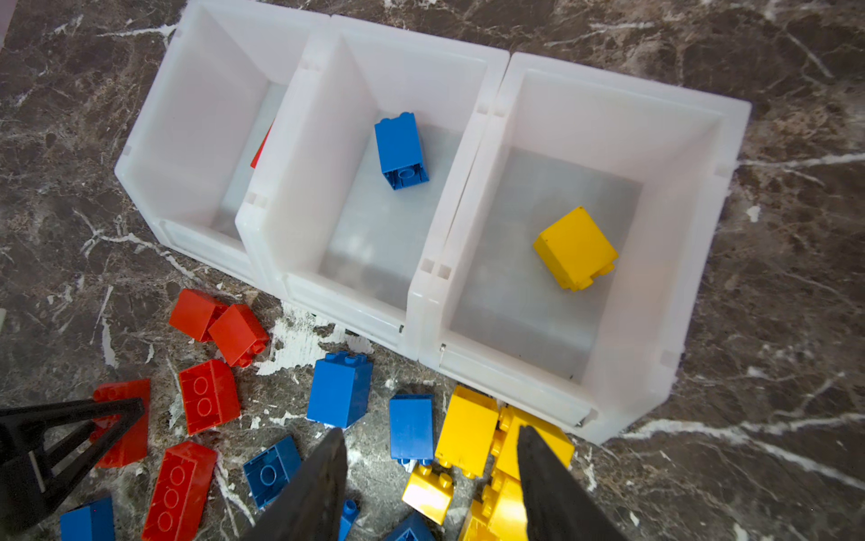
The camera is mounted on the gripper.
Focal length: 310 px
Question: If a robot told to pick up whichever of the blue brick near [268, 472] or the yellow lego near [578, 254] is on the left grabbed the wrong one, which did it grab?
Answer: the yellow lego

Question: To bring the yellow lego near [578, 254] toward the blue brick near [268, 472], should the gripper drag it leftward in the image?
Answer: yes

Question: Using screen coordinates where y increases downward, is the dy needed to move a cursor from the yellow lego near [578, 254] to the yellow brick near [428, 494] negative or positive?
Answer: positive

